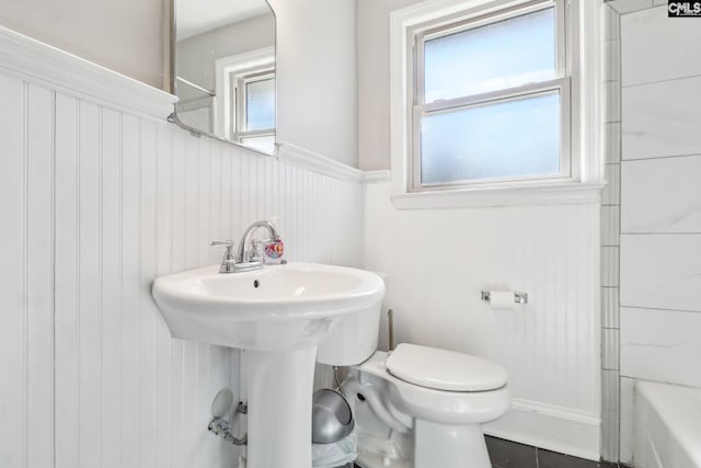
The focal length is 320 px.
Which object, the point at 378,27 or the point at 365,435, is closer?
the point at 365,435

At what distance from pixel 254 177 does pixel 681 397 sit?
168 centimetres

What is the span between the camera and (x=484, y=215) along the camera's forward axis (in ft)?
4.82

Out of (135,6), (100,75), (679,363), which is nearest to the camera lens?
(100,75)

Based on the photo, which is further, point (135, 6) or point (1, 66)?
point (135, 6)

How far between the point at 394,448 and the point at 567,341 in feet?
2.74

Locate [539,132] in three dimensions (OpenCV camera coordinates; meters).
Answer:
(0.88, -0.47, 1.47)

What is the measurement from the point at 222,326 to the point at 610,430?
62.3 inches

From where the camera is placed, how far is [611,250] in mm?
1265

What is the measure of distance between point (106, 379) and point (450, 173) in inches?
61.5

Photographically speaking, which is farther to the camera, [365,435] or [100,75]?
[365,435]

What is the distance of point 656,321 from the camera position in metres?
1.21

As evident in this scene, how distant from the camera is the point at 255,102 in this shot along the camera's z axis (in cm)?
107

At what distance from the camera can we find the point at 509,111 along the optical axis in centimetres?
153

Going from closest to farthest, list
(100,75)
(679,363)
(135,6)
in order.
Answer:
(100,75) → (135,6) → (679,363)

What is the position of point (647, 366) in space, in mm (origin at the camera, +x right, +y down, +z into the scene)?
(1150, 513, 1223)

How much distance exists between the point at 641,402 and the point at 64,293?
5.95 feet

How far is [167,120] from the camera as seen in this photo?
769mm

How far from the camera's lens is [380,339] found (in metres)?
1.70

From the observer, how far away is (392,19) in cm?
168

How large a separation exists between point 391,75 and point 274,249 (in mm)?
1243

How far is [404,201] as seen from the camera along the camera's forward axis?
5.33 feet

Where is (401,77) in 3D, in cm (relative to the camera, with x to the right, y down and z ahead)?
(27, -83, 168)
